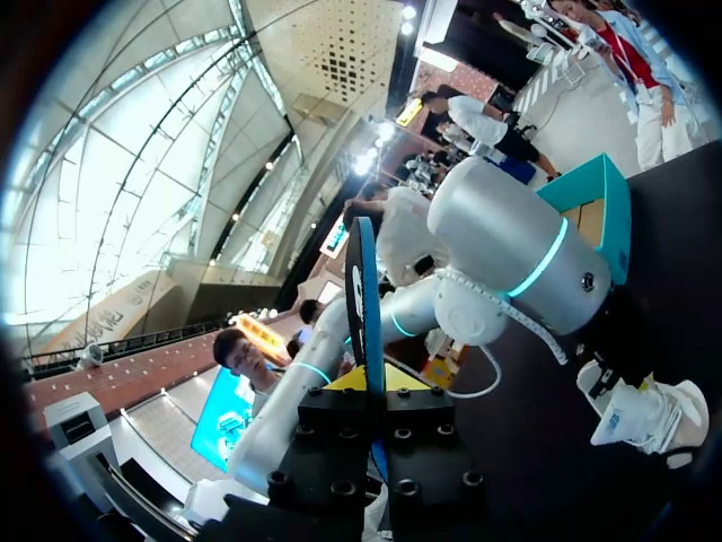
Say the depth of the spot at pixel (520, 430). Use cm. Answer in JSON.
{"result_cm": 41.1}

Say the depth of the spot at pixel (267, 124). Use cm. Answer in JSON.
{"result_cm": 446.1}

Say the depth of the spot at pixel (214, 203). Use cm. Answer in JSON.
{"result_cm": 420.2}

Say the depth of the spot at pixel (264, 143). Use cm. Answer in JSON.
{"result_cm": 471.0}

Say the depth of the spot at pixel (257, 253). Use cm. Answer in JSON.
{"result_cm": 614.3}

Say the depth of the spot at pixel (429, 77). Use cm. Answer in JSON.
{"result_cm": 491.6}

